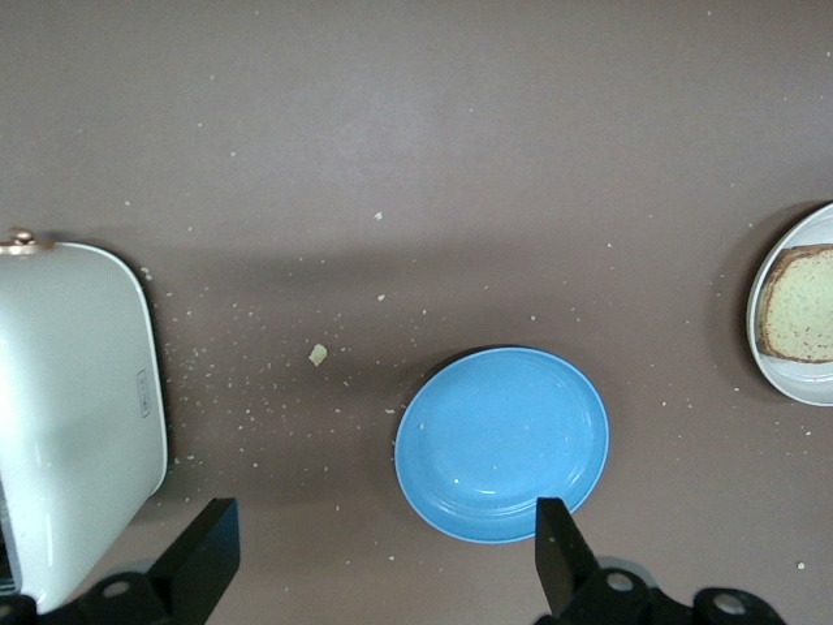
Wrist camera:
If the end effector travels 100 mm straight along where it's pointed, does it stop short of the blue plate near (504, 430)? Yes.
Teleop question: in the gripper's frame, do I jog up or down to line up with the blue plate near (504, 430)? Down.
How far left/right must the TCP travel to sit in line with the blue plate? 88 mm right.
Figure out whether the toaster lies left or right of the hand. Left.
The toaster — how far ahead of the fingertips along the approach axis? Approximately 152 mm.
